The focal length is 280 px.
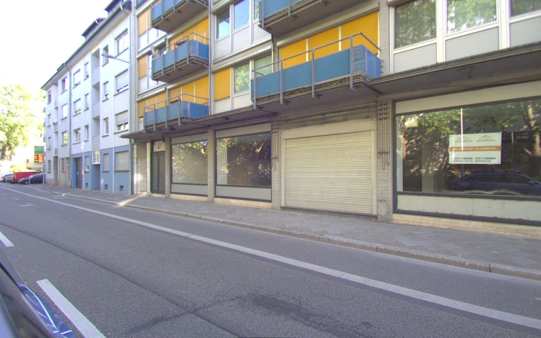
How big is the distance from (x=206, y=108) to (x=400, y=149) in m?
8.70

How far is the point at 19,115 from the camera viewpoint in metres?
74.6

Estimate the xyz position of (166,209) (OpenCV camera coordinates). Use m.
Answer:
(-4.24, 1.70, 11.88)

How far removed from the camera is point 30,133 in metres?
74.5

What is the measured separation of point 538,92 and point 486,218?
2.81m

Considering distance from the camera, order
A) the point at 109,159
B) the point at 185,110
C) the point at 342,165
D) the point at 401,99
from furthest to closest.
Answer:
the point at 109,159 > the point at 185,110 > the point at 342,165 > the point at 401,99

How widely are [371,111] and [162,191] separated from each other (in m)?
12.6

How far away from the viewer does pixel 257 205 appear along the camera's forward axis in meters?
11.3

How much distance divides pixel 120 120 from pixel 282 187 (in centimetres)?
1563

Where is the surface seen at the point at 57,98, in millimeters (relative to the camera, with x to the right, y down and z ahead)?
(-25581, -8221, 34348)

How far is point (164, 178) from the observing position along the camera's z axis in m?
16.3

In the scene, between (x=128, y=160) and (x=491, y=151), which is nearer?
(x=491, y=151)

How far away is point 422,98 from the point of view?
289 inches

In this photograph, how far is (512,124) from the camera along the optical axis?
9524 mm

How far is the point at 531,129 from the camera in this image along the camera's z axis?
10590 millimetres

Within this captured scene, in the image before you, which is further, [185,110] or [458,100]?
[185,110]

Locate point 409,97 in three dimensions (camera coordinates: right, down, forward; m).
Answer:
(3.85, -1.86, 7.56)

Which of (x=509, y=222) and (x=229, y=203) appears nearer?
(x=509, y=222)

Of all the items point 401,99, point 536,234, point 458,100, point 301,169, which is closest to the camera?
point 536,234

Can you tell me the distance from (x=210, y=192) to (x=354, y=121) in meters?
7.47

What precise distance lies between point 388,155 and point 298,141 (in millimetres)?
3198

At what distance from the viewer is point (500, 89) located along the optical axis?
6.30m

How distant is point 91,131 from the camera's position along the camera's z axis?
2474 cm
